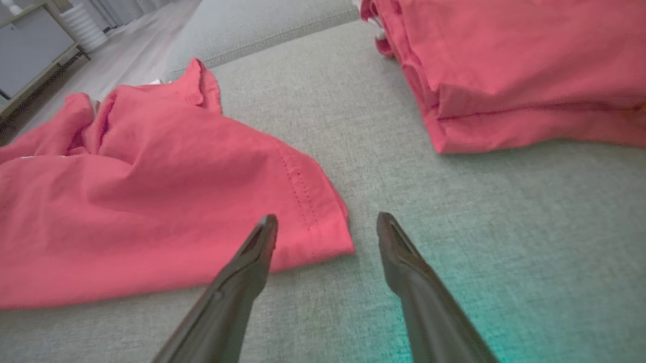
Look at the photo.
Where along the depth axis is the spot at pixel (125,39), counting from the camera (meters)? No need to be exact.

2.24 m.

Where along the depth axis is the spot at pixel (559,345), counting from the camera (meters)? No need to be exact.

0.08 m.

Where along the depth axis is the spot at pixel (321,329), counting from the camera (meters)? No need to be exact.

0.10 m.

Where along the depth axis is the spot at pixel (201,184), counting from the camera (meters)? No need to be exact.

0.13 m.

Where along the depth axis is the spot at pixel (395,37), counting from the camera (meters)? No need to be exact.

0.13 m.

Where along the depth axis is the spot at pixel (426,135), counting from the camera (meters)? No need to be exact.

0.14 m.

